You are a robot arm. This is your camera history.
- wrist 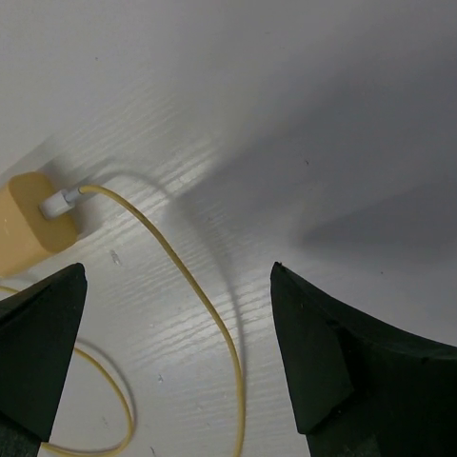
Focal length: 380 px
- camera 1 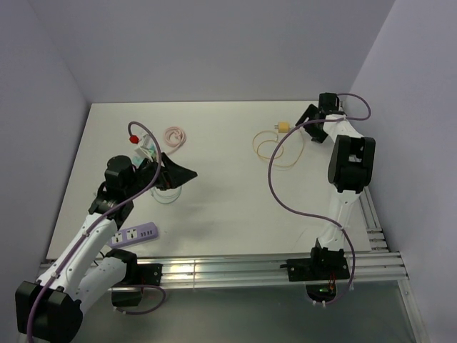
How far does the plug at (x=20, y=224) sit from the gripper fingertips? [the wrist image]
~0.079 m
